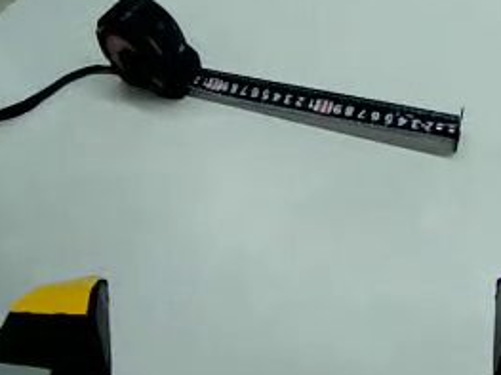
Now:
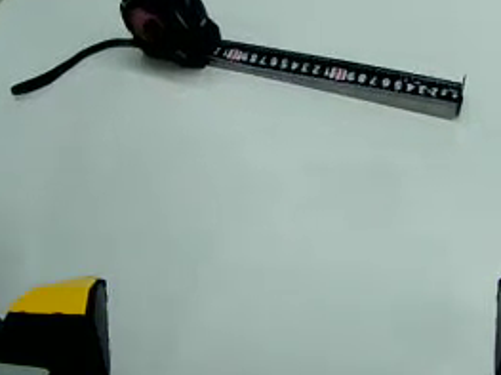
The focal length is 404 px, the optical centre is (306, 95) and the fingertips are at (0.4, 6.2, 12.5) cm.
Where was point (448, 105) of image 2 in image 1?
[444, 140]
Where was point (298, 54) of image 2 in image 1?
[281, 84]
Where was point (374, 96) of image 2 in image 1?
[363, 130]
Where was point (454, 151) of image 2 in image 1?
[450, 183]
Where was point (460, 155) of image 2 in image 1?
[456, 186]
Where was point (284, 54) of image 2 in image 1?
[266, 84]
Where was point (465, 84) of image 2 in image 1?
[463, 118]
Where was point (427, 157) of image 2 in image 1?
[421, 189]
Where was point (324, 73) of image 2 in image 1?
[308, 105]
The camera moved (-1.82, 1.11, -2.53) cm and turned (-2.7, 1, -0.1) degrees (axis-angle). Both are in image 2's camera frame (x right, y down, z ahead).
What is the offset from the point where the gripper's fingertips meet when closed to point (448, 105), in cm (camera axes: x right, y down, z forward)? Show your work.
Same point in image 1: (444, 140)
Lens distortion: too large to triangulate
Depth by eye ~ 29.4 cm
Right of the camera ~ 10.8 cm
Down from the camera ~ 0.8 cm
Offset = (right, down, depth) - fingertips = (10.8, 0.8, 29.4) - (0.4, 6.2, 12.5) = (10.4, -5.4, 16.9) cm
If I closed now, would that point be between the fingertips? no
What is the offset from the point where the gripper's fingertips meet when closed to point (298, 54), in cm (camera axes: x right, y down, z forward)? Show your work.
Same point in image 1: (281, 84)
Lens distortion: small
Corrected for the turn = (281, 84) rotated by (2.7, -1, 0.1) degrees = (274, 65)
Parallax in x = 274 - 298 = -24 px
Pixels from centre = 274 - 306 = -32 px
Depth = (focal length * move right - pixels from centre * move ahead) / parallax = (404 * (-1.82) - (-32) * (-2.53)) / (-24) = (-735.28 - 80.96) / (-24) = -816.24 / (-24) = 34.0 cm
Right of the camera = (x - centre x) * depth / focal length = (298 - 306) * 34.0 / 404 = -0.7 cm
Down from the camera = (y - centre y) * depth / focal length = (54 - 95) * 34.0 / 404 = -3.5 cm
Offset = (right, down, depth) - fingertips = (-0.7, -3.5, 34.0) - (0.4, 6.2, 12.5) = (-1.1, -9.7, 21.5) cm
If I closed now, would that point be between the fingertips? no
